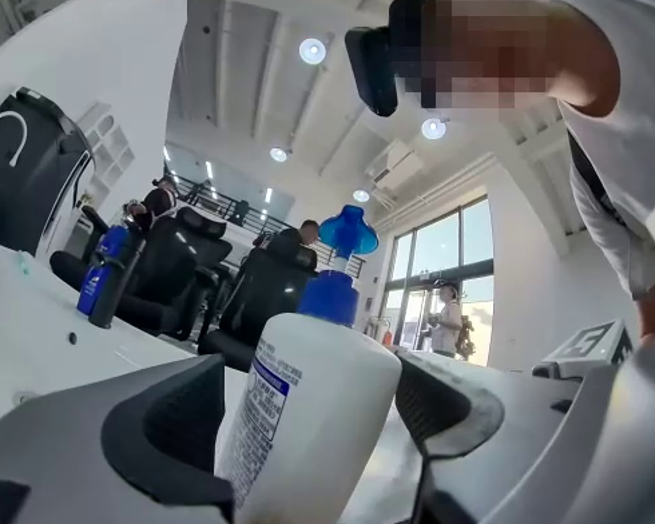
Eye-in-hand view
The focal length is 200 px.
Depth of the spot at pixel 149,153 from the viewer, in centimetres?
about 232.9 centimetres

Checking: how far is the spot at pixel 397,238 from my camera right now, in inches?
about 284.4 inches

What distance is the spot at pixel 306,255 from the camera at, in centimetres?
about 138.0 centimetres

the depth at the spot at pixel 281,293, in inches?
about 47.8 inches

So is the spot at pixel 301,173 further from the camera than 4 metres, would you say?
yes

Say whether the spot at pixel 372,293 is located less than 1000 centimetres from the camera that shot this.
yes

